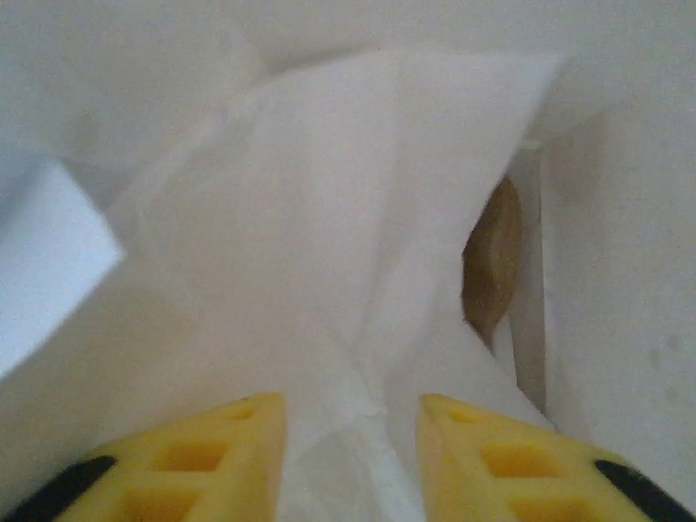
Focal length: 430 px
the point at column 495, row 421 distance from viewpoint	7.7 centimetres
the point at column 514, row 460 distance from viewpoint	7.2 centimetres
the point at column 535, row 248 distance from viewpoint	26.5 centimetres
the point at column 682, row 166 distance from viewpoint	23.9 centimetres
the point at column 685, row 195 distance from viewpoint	23.9 centimetres
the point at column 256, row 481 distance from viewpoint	7.2 centimetres
